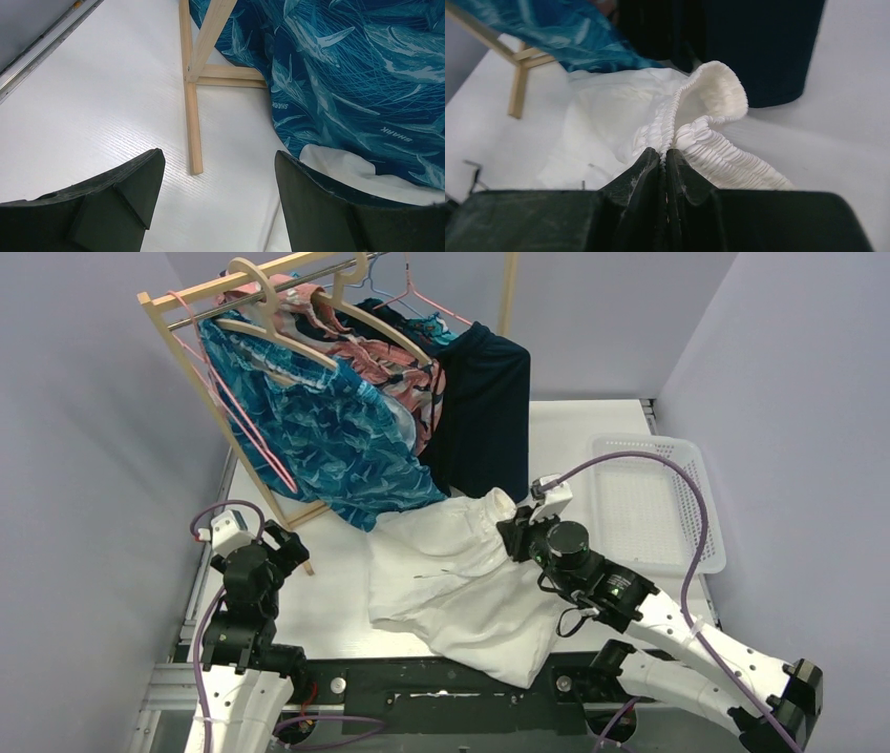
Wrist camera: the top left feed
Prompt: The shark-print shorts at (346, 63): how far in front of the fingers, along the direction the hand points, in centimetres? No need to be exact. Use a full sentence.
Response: The fingertips would draw even with the shark-print shorts at (346, 63) after a forward move of 10 centimetres.

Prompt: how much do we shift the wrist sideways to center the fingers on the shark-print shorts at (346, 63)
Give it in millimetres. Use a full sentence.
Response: The horizontal offset in the image from the tool tip to the shark-print shorts at (346, 63) is 115 millimetres right.

